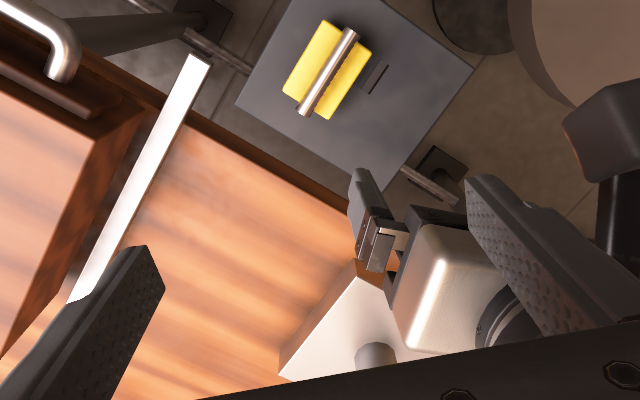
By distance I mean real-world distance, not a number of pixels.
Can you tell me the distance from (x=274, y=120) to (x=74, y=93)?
5.41 inches

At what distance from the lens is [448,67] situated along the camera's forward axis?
320mm

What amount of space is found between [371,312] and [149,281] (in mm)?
315

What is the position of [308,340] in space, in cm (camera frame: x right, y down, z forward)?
(-1.2, 14.4, 44.3)

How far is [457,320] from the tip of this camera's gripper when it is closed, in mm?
69

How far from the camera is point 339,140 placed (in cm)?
34.1

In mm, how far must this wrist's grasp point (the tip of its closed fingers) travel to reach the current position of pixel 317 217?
272

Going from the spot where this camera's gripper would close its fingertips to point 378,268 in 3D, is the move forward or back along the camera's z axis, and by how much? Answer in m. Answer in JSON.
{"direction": "forward", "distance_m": 0.048}

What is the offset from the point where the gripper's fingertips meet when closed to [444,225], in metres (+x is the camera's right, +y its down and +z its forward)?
(0.057, -0.002, 0.031)

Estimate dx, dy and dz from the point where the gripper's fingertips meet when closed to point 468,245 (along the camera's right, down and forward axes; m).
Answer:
(0.062, 0.005, 0.015)

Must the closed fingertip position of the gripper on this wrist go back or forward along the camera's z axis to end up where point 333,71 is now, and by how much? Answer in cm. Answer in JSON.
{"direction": "forward", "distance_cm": 13.7}

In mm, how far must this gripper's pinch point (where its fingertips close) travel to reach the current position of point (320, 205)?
267

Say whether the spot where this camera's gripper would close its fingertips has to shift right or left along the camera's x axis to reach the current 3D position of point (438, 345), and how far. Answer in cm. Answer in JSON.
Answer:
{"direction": "right", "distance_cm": 5.2}

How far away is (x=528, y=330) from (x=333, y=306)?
0.299 metres

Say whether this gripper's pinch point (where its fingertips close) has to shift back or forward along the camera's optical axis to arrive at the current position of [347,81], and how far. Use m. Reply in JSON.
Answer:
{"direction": "forward", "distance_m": 0.151}

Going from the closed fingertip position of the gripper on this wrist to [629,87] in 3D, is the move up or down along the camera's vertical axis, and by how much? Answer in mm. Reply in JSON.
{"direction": "up", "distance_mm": 44}

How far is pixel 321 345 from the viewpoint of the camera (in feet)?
1.463

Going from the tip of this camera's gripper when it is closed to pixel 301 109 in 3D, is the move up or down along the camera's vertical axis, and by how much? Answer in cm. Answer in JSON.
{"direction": "up", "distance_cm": 7.5}

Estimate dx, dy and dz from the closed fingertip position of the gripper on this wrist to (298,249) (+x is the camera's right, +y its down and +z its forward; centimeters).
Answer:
(-1.7, 3.8, 28.6)

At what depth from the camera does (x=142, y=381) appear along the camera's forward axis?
0.506m
